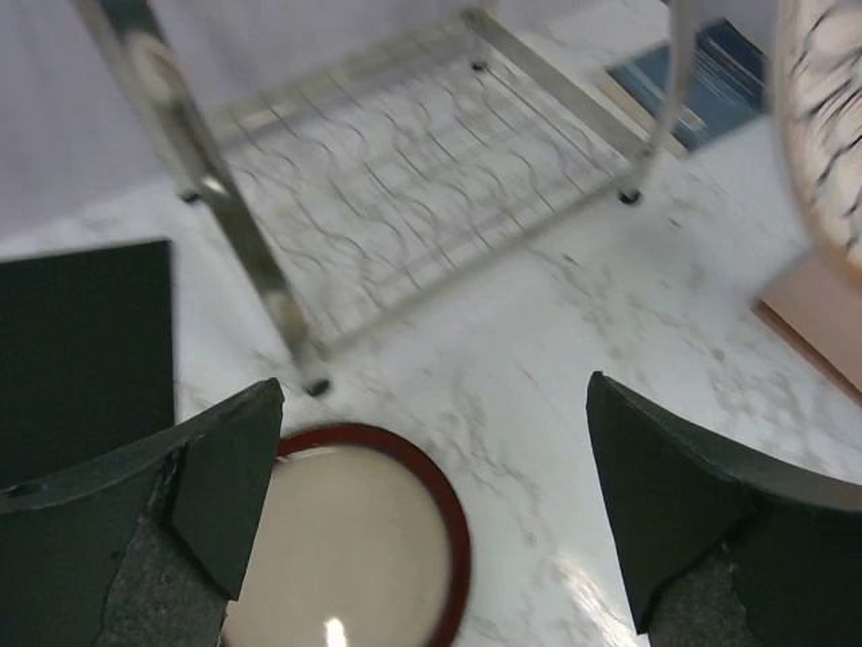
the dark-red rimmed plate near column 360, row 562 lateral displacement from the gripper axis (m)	0.057 left
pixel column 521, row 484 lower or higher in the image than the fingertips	lower
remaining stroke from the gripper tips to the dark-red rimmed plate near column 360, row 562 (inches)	1.3
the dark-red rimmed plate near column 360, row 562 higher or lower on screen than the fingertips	lower
